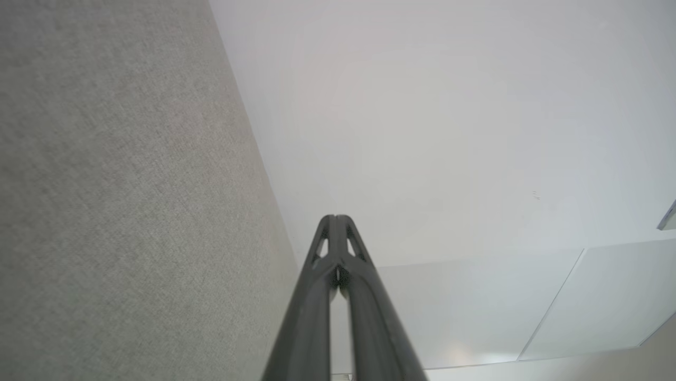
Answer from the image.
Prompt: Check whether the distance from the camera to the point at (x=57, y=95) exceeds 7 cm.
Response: Yes.

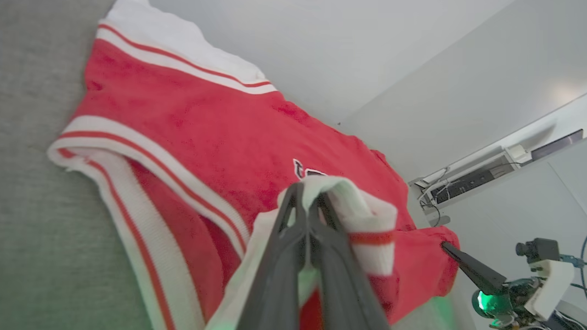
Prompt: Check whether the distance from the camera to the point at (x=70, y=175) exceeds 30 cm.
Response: No.

